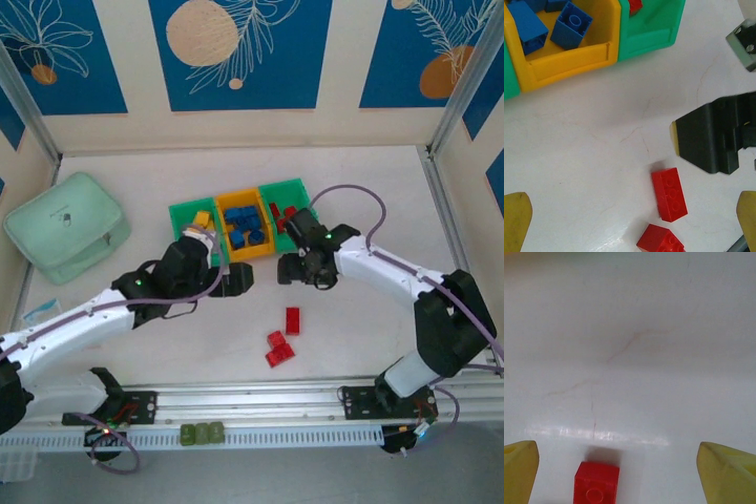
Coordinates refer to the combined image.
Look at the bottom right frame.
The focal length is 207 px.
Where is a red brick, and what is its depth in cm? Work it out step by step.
Position in the image: (597, 483)
Edge pixels: (574, 482), (617, 484)
Apparent span = √((617 − 574)² + (484 − 482)²) = 43 px
Physical span ≈ 3.2 cm
Distance = focal length × physical span ÷ apparent span = 207 × 3.2 ÷ 43 = 15.4 cm
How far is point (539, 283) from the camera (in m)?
0.145
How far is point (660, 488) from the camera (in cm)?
16.8
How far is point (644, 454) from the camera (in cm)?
16.3
